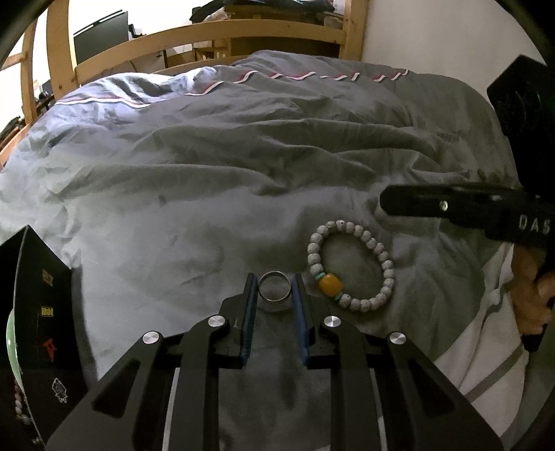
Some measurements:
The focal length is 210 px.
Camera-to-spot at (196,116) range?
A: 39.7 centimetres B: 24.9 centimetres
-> B: 24.9 centimetres
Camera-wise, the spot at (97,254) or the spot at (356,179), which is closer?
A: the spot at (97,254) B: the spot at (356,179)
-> A: the spot at (97,254)
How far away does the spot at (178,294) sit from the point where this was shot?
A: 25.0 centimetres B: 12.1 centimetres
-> B: 12.1 centimetres
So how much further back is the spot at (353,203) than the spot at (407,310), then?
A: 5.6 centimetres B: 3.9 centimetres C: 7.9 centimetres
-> A: 5.6 centimetres
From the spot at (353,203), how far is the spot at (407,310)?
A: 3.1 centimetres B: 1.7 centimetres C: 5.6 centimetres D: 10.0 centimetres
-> D: 10.0 centimetres
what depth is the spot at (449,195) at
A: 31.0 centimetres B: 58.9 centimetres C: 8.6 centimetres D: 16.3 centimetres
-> C: 8.6 centimetres
